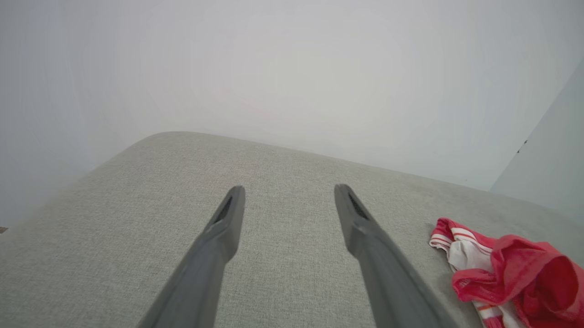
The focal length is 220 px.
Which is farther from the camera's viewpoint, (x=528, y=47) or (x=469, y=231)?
(x=528, y=47)

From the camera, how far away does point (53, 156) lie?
0.636m

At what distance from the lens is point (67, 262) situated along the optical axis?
20.2 centimetres

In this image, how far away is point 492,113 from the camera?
2.097ft

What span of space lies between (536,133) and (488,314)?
0.776 metres

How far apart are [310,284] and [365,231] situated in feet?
0.598

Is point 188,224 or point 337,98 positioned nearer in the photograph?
point 188,224

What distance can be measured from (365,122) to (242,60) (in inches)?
15.01

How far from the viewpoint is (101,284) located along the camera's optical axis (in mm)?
192

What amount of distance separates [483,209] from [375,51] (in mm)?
425

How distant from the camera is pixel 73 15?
1.730ft

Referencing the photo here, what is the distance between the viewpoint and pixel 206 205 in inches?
11.68

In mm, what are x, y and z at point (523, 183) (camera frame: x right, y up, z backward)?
(834, -103, -771)

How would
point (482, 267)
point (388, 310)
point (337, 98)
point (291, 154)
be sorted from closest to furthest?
1. point (388, 310)
2. point (482, 267)
3. point (291, 154)
4. point (337, 98)

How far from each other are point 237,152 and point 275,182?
12.3 centimetres

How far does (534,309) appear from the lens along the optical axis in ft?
0.632

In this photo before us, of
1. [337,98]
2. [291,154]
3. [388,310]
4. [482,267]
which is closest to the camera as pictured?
[388,310]

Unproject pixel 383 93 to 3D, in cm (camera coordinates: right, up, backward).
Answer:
(25.1, 17.0, -61.4)

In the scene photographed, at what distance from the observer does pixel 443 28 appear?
538 mm

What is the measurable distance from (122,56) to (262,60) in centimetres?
36.8

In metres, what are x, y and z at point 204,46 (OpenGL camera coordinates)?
(-0.220, 0.275, -0.564)

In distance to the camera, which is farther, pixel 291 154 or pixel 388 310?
pixel 291 154

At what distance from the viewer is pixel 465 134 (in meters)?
0.671
